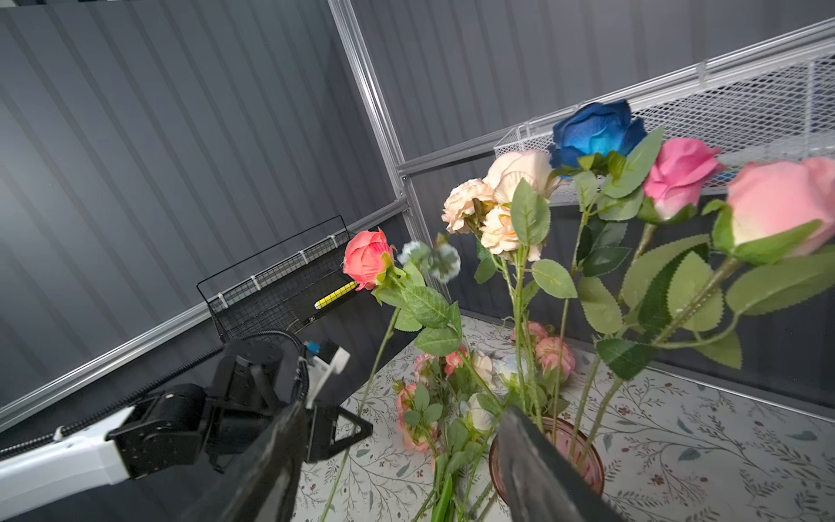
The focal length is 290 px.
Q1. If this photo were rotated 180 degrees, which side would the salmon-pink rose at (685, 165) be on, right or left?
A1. left

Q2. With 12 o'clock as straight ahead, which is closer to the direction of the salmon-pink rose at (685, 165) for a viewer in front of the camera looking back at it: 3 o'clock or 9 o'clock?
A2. 9 o'clock

